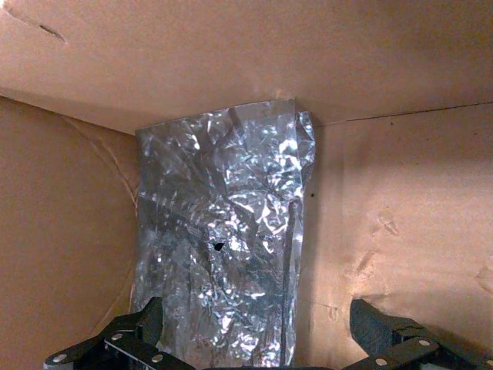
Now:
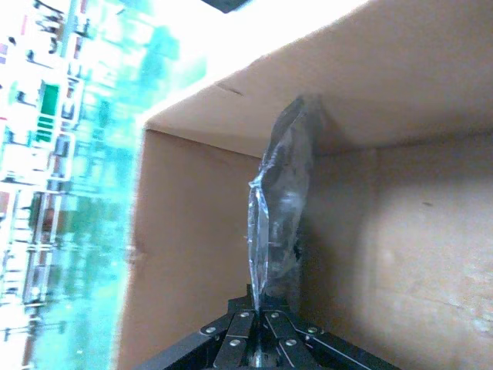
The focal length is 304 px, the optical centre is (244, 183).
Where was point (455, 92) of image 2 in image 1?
[328, 50]
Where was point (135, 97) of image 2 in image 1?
hidden
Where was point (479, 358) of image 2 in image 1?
out of view
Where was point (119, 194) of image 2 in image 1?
hidden
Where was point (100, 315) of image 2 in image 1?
out of view
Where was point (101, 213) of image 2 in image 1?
out of view
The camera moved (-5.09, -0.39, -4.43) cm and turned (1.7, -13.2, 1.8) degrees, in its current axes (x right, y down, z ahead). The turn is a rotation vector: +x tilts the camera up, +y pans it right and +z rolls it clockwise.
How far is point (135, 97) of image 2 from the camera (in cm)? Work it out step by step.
Same point in image 1: hidden, so can't triangulate
Depth ~ 327.7 cm
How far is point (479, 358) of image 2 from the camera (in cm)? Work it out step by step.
Same point in image 1: out of view, so can't triangulate
Depth ~ 18.4 cm
